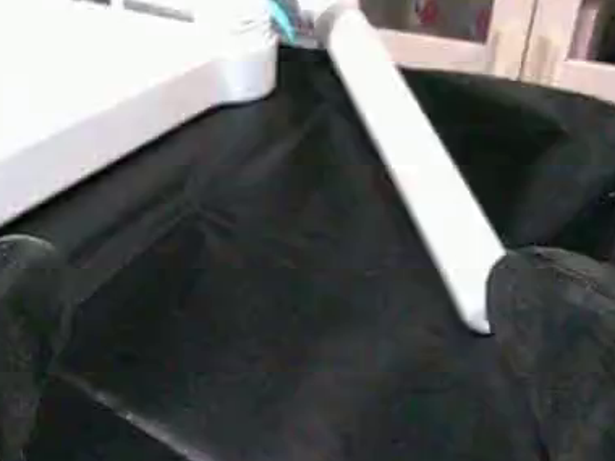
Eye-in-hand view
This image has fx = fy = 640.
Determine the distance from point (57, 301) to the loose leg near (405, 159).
25.6 centimeters
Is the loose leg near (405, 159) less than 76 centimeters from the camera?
yes
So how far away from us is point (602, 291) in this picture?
8.0 centimeters
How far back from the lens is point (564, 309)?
8.4 centimeters
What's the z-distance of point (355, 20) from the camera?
45.7 centimeters
